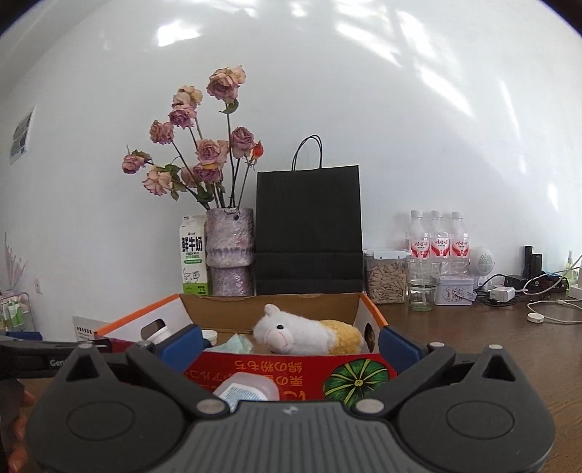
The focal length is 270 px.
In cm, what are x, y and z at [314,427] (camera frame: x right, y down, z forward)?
(0.5, 3.4, 4.9)

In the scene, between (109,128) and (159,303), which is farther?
(109,128)

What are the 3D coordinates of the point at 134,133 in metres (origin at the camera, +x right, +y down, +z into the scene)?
(-0.591, -0.487, 0.806)

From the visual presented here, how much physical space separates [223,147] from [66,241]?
973 millimetres

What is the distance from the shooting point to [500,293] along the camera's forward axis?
52.2cm

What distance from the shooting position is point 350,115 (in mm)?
682

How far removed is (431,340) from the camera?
0.384 metres

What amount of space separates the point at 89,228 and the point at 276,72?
3.065ft

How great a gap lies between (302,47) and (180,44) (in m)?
0.501

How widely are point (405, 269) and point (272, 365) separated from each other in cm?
46.8

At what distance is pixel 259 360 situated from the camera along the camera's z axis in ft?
0.728

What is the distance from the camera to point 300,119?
70.7 centimetres

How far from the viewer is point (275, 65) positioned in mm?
697

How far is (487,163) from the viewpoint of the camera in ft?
2.043

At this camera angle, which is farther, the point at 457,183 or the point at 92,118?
the point at 92,118

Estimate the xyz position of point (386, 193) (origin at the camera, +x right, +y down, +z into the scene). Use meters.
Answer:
(0.257, -0.190, 0.692)

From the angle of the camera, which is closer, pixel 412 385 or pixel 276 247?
pixel 412 385

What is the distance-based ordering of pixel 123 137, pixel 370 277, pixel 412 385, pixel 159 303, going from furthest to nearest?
pixel 123 137, pixel 370 277, pixel 159 303, pixel 412 385

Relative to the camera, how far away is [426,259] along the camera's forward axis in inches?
23.77

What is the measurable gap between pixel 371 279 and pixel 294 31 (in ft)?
2.787

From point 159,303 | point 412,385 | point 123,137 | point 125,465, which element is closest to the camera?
point 125,465

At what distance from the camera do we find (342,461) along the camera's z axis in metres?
0.039

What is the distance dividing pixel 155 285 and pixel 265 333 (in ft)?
2.379
